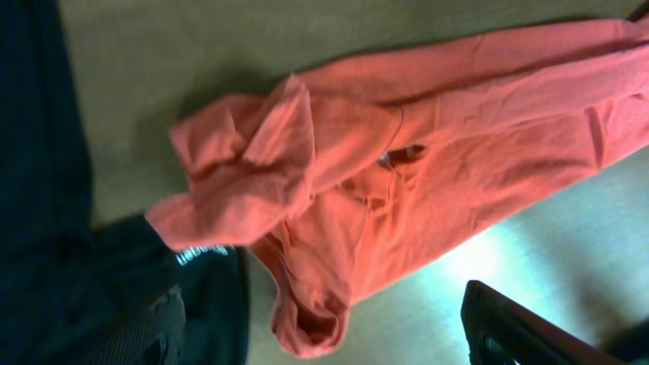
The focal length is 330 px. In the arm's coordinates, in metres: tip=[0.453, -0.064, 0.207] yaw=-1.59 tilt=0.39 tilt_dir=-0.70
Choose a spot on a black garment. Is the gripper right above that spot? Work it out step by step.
Black garment: at (82, 275)
Going straight down, the gripper lands at: (272, 199)
Gap right in the picture: about -0.148 m
Gap up in the picture: about -0.069 m
Picture right, in the arm's axes = (cos(yaw), sin(yaw)) = (cos(-1.59), sin(-1.59)) = (-0.019, -1.000)
Picture up, in the arm's axes = (-sin(yaw), cos(yaw)) = (1.000, -0.019)
Move = gap right * picture right + gap up * picture up = -0.148 * (-0.019, -1.000) + (-0.069) * (1.000, -0.019) = (-0.066, 0.149) m
Goal = tip + move = (0.453, -0.064) + (-0.066, 0.149) = (0.387, 0.085) m
Distance to move = sqrt((-0.066)^2 + 0.149^2) = 0.163 m
Lined up (within 0.02 m)? 0.163 >= 0.02, so no
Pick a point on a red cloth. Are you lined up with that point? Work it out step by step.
Red cloth: at (514, 104)
Going straight down, the gripper lands at: (272, 199)
Gap right in the picture: about 0.241 m
Gap up in the picture: about 0.077 m
Picture right, in the arm's axes = (cos(yaw), sin(yaw)) = (cos(-1.59), sin(-1.59)) = (-0.019, -1.000)
Picture up, in the arm's axes = (-sin(yaw), cos(yaw)) = (1.000, -0.019)
Move = gap right * picture right + gap up * picture up = 0.241 * (-0.019, -1.000) + 0.077 * (1.000, -0.019) = (0.072, -0.242) m
Goal = tip + move = (0.453, -0.064) + (0.072, -0.242) = (0.525, -0.306) m
Distance to move = sqrt(0.072^2 + (-0.242)^2) = 0.252 m
Lined up (within 0.02 m)? 0.252 >= 0.02, so no
